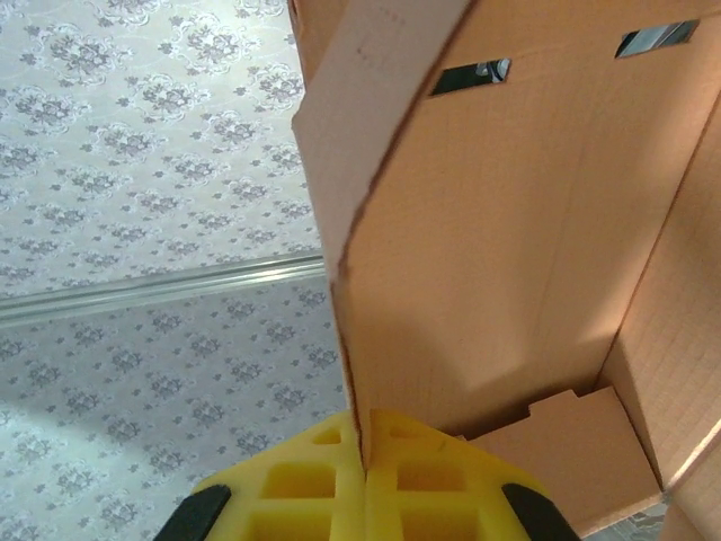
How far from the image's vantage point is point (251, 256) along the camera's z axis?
80.0 centimetres

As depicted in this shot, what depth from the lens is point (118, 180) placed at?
0.59m

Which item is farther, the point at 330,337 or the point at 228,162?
the point at 330,337

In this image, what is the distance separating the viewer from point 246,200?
671 millimetres

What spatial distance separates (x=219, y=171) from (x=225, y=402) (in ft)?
1.20

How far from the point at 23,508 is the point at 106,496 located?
11.1 cm

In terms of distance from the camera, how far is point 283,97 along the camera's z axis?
1.736ft

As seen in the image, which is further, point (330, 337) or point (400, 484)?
point (330, 337)

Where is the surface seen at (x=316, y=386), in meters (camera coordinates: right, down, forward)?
(-0.076, 0.190, 0.728)

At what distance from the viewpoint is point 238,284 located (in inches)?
31.99

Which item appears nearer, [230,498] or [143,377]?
[230,498]

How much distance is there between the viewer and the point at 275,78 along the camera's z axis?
505 millimetres

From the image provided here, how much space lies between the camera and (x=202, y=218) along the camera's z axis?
685 millimetres

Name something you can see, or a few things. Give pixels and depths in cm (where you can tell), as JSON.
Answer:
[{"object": "paper box", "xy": [507, 236]}, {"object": "patterned wallpaper wall", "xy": [147, 147], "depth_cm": 55.1}]

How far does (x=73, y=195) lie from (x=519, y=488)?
68.3 cm

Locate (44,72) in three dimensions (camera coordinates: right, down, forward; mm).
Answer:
(-326, -203, 447)

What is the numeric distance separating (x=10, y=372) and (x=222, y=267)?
37.8 centimetres

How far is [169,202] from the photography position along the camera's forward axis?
64.1 centimetres
